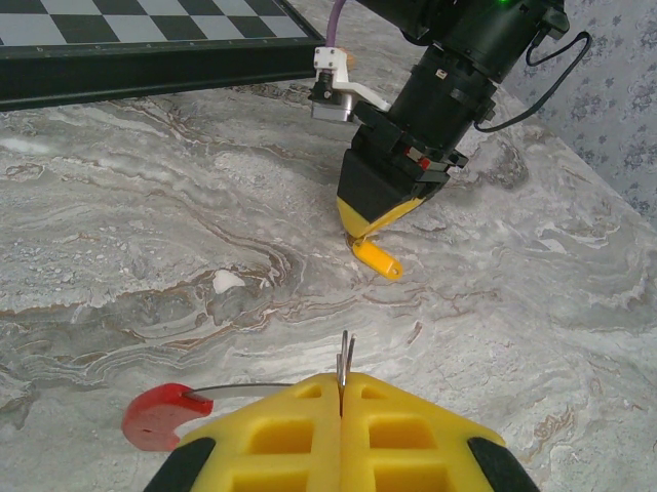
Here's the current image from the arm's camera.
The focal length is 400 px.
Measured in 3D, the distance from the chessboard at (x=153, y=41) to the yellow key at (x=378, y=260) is 27.3 cm.
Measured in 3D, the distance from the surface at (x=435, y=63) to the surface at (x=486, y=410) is 25.0 cm.
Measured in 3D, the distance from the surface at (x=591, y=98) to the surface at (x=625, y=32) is 9.8 cm.
